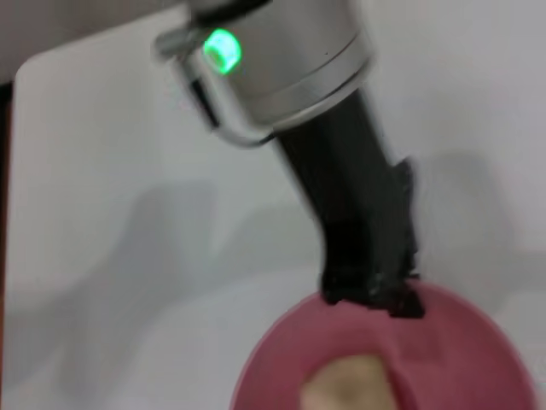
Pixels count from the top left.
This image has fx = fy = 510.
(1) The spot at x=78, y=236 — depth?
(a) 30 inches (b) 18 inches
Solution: (b)
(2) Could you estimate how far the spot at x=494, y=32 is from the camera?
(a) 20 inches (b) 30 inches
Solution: (a)
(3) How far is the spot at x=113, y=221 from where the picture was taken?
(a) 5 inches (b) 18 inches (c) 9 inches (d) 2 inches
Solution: (b)
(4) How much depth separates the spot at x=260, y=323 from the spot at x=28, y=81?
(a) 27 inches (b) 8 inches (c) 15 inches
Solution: (b)
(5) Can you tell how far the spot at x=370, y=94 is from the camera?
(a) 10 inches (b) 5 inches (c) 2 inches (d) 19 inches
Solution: (d)
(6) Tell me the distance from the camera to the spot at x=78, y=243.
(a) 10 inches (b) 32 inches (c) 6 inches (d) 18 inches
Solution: (d)
